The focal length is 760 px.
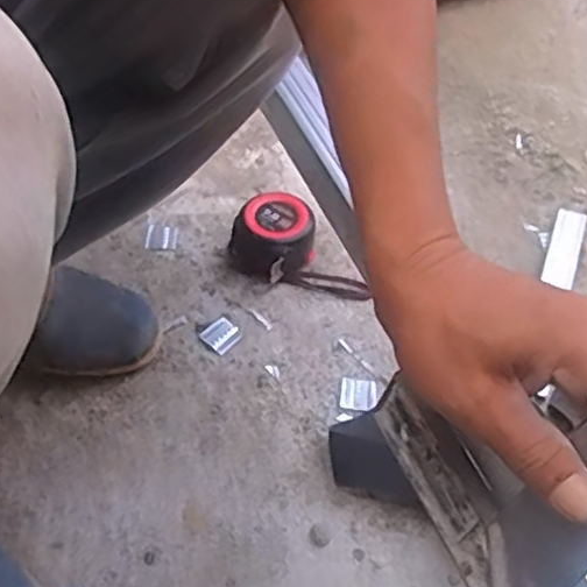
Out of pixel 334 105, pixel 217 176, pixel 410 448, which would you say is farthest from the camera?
pixel 217 176

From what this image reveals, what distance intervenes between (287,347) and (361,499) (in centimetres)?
14.9

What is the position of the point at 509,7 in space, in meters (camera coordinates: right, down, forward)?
(0.267, -0.353, 0.943)

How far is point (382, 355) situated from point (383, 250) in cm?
33.4

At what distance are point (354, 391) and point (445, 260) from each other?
326 millimetres

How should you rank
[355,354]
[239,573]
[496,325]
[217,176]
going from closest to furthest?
[496,325] → [239,573] → [355,354] → [217,176]

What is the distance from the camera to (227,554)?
0.513 meters

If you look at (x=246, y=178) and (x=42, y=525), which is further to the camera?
(x=246, y=178)

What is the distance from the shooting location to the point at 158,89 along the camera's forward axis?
0.389 m

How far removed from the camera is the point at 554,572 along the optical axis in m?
0.305

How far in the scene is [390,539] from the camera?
0.528 metres

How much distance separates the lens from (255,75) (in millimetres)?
397

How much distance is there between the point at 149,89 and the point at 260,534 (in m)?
0.308

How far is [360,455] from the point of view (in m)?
0.542

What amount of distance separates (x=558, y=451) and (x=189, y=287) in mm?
449

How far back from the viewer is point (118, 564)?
505mm

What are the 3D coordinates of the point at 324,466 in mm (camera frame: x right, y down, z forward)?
(23, 130, 562)

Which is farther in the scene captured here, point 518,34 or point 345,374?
point 518,34

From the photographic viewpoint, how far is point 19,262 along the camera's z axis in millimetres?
208

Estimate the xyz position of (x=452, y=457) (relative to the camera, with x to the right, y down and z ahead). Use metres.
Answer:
(0.075, 0.077, 0.353)

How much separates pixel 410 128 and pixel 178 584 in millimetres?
349

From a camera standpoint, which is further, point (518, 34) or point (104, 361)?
point (518, 34)

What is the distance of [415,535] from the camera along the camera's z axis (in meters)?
0.532
